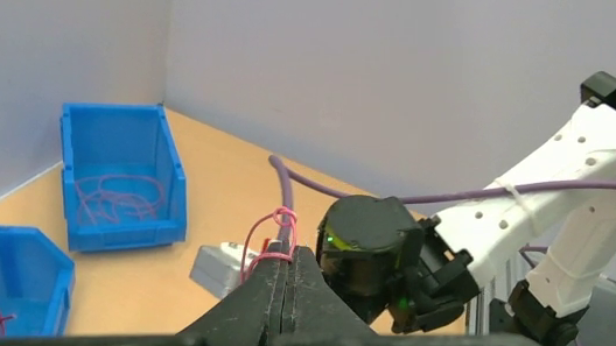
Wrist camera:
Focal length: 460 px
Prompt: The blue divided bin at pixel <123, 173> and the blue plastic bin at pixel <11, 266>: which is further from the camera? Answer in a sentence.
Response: Given the blue divided bin at pixel <123, 173> and the blue plastic bin at pixel <11, 266>, the farther one from the lens is the blue divided bin.

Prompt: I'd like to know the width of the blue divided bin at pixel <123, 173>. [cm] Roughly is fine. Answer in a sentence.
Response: The blue divided bin at pixel <123, 173> is roughly 15 cm across.

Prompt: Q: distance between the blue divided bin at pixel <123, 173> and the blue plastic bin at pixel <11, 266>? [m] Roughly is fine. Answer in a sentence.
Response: Taking depth into account, the blue divided bin at pixel <123, 173> and the blue plastic bin at pixel <11, 266> are 0.29 m apart.

